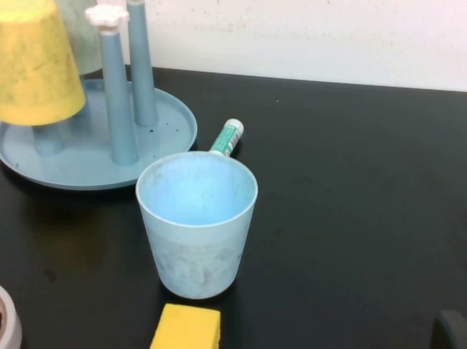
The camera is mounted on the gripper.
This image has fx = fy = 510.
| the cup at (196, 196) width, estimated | 6.7 cm. |
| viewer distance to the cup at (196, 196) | 36.5 cm. |
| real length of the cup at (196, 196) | 10.0 cm. |
